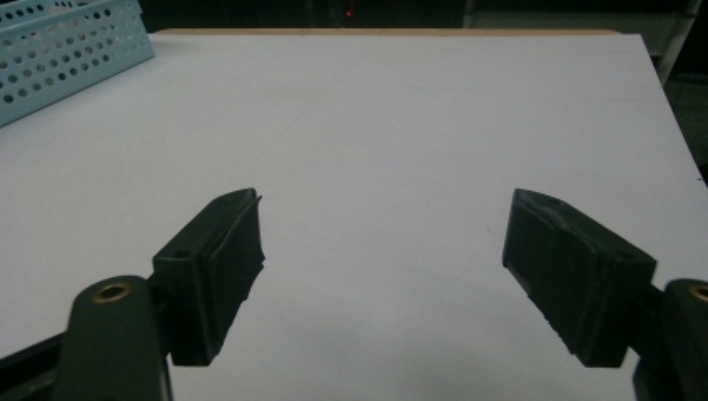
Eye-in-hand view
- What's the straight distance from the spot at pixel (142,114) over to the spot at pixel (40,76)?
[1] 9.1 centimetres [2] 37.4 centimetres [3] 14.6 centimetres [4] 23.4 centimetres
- [3] 14.6 centimetres
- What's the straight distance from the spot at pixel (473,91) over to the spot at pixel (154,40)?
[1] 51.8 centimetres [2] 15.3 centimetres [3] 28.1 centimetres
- [1] 51.8 centimetres
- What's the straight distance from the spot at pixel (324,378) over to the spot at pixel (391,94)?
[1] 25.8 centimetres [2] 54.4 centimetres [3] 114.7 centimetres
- [1] 25.8 centimetres
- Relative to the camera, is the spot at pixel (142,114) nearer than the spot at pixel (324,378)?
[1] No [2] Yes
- [1] No
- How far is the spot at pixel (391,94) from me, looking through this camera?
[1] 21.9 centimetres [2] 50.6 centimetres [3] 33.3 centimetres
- [3] 33.3 centimetres
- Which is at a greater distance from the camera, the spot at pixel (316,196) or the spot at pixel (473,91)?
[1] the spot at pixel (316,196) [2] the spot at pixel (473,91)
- [2] the spot at pixel (473,91)
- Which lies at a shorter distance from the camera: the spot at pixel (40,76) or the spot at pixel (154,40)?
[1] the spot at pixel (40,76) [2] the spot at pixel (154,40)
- [1] the spot at pixel (40,76)
